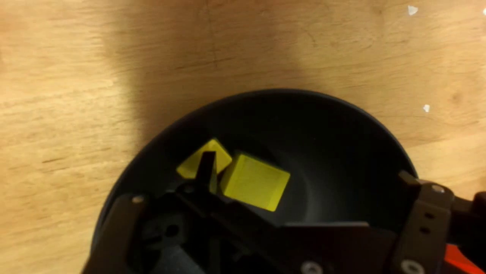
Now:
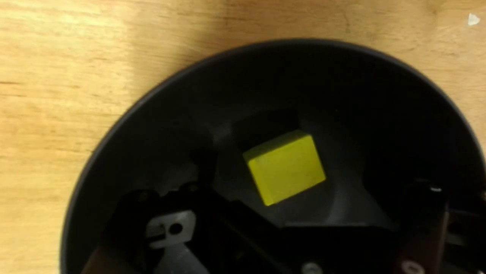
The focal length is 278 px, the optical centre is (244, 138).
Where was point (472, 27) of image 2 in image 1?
[413, 15]
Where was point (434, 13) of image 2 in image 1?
[380, 13]
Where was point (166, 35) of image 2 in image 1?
[170, 87]
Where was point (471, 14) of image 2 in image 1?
[409, 6]
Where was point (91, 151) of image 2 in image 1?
hidden
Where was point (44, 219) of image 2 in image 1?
hidden
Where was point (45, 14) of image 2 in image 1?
[69, 97]
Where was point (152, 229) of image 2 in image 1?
on the gripper
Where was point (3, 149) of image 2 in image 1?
[59, 215]
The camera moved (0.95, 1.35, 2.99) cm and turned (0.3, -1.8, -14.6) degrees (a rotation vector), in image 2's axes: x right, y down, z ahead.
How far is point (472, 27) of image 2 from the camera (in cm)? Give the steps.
Match in image 1: (413, 15)
Lens distortion: small
Corrected for the turn = (413, 15) rotated by (-0.3, 1.8, 14.6) degrees = (451, 63)
Disparity in y = 63 − 27 = 36 px
Pixels from centre = 63 − 138 = -75 px
Depth = (focal length × move down − pixels from centre × move ahead) / disparity = (278 × 1.35 − (-75) × 2.99) / 36 = (375.3 − (-224.25)) / 36 = 599.55 / 36 = 16.7 cm
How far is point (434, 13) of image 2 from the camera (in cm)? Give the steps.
Match in image 1: (380, 13)
Lens distortion: small
Corrected for the turn = (380, 13) rotated by (-0.3, 1.8, 14.6) degrees = (418, 53)
Disparity in y = 53 − 13 = 40 px
Pixels from centre = 53 − 138 = -85 px
Depth = (focal length × move down − pixels from centre × move ahead) / disparity = (278 × 1.35 − (-85) × 2.99) / 40 = (375.3 − (-254.15)) / 40 = 629.45 / 40 = 15.7 cm
